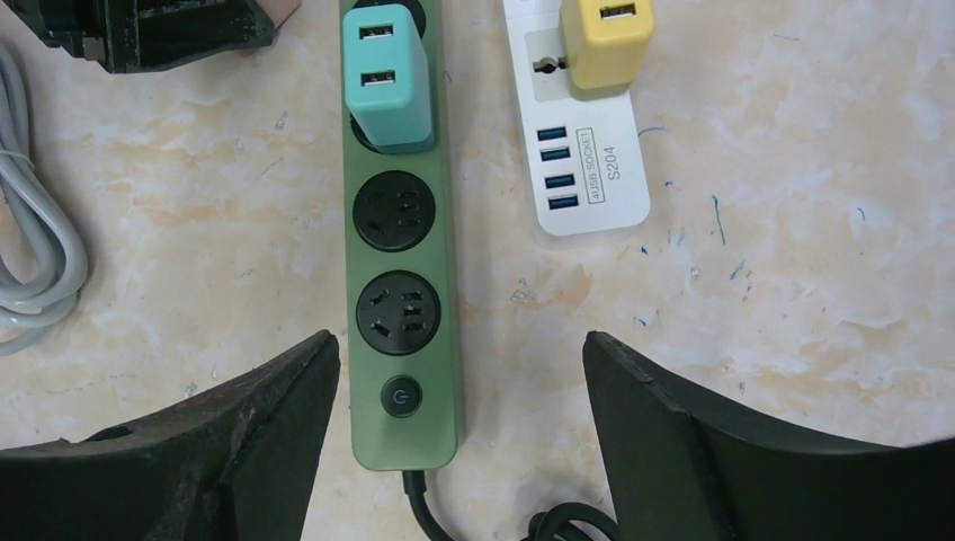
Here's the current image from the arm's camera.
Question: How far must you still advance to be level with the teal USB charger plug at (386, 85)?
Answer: 3.2 in in the pointing direction.

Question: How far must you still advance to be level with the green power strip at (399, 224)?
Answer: 2.9 in in the pointing direction.

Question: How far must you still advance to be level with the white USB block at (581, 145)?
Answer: 3.8 in in the pointing direction.

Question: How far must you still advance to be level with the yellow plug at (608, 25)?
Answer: 3.8 in in the pointing direction.

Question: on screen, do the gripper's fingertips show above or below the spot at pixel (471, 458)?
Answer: The gripper's fingertips appear above the spot at pixel (471, 458) in the picture.

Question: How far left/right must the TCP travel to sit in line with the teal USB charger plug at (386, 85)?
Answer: Close to 1.1 in left.

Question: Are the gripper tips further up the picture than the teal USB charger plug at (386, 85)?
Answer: No.

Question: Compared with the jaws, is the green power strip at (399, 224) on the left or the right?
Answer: Left, judging by the image.

